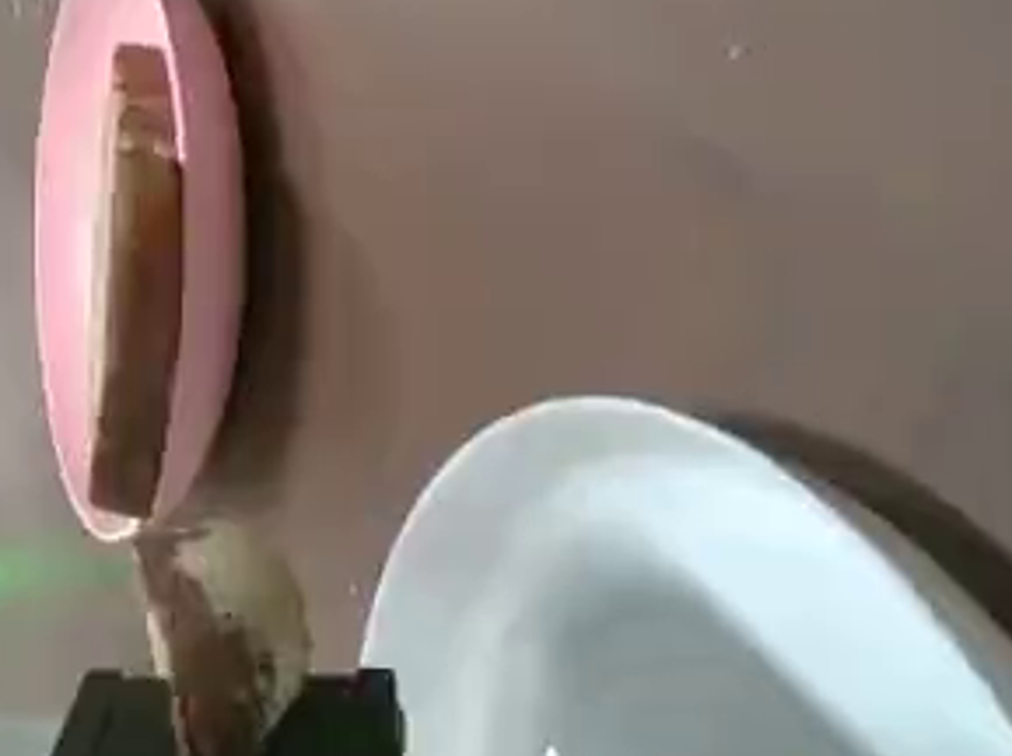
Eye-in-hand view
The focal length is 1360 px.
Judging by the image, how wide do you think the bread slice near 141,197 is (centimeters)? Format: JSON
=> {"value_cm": 2.2}
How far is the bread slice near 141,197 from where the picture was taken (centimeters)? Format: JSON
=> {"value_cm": 34.2}
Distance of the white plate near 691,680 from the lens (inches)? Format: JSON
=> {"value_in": 8.2}
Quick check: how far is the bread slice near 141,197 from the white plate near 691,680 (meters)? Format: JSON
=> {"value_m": 0.190}
